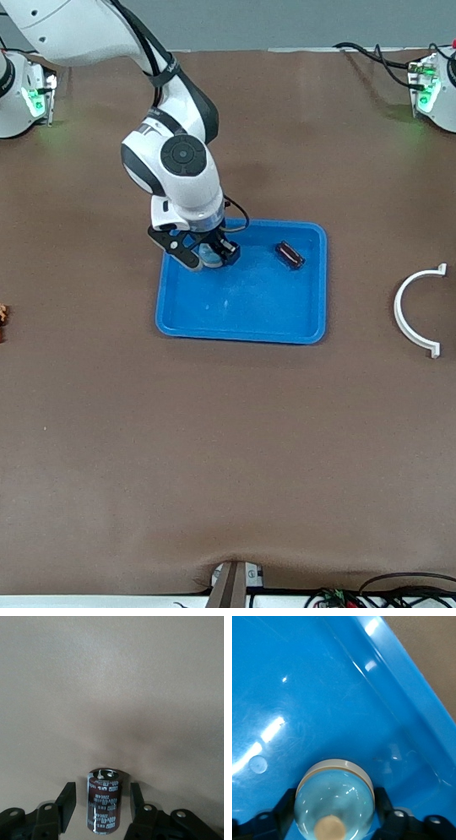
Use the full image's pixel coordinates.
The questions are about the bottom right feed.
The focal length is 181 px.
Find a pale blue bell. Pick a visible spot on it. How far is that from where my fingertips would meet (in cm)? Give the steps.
Where the fingertips would meet: pixel (336, 794), depth ≈ 16.4 cm
Pale blue bell: pixel (335, 798), depth ≈ 11.0 cm
Ahead = object depth − fingertip depth = 11.0 − 16.4 = -5.4 cm
Right of the fingertips ≈ 0.3 cm
Down from the fingertips ≈ -1.7 cm
Total distance = √(ahead² + right² + down²) = √((-5.4)² + 0.3² + (-1.7)²) = 5.7 cm
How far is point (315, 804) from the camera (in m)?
0.110
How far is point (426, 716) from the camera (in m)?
0.110
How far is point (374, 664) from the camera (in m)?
0.118
